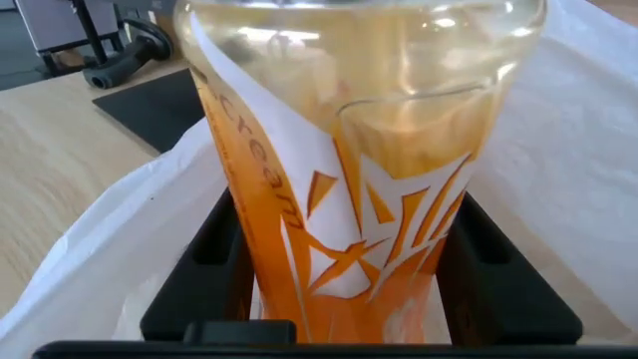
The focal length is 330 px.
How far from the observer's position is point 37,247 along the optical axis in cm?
21.0

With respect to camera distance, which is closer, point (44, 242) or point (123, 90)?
point (44, 242)

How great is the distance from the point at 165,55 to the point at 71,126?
0.711 feet

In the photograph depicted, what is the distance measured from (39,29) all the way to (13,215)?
69.1 centimetres

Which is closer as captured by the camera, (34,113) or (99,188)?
(99,188)

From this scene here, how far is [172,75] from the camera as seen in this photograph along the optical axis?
0.427 meters

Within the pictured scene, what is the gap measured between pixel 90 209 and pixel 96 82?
29.9 cm

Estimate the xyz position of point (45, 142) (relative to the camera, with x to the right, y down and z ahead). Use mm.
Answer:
(-279, -40, 328)

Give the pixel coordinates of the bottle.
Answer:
(360,199)

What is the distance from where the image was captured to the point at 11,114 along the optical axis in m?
0.387

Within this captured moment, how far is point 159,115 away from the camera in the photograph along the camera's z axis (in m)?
0.338

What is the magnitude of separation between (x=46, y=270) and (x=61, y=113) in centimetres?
27.7

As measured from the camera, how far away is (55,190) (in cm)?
26.0

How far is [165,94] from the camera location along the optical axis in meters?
0.380

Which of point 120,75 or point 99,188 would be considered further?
point 120,75

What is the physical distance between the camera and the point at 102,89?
1.437 feet

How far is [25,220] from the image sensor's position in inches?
9.16

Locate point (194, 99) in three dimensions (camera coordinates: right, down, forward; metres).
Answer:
(-0.137, -0.091, 0.362)
